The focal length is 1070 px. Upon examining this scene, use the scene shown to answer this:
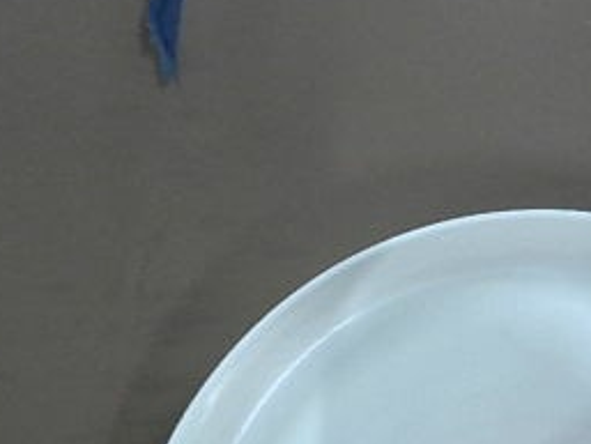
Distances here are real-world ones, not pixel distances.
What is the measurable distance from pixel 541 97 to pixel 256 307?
0.087 meters

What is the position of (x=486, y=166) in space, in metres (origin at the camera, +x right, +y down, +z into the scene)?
(0.047, -0.014, 0.261)

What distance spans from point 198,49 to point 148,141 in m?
0.026

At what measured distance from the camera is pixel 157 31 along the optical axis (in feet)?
0.869

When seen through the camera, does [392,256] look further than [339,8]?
No

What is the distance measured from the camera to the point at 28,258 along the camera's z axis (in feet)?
0.862

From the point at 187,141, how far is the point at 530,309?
0.303 feet

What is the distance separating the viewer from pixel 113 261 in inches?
10.32

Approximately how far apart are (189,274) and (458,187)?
69mm

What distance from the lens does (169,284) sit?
0.261 meters

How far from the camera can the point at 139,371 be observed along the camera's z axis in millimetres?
260

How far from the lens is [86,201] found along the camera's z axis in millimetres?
263

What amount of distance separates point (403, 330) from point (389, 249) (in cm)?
2.0

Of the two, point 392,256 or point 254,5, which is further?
point 254,5

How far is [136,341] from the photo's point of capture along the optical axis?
0.260 m

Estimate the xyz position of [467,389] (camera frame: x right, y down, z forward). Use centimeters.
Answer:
(4.0, 3.9, 24.9)

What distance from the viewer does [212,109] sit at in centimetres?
26.4

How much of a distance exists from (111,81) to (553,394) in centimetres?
13.1

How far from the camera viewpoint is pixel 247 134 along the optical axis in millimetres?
263

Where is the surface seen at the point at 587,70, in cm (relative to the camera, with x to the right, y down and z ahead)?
(7.2, -3.8, 26.1)
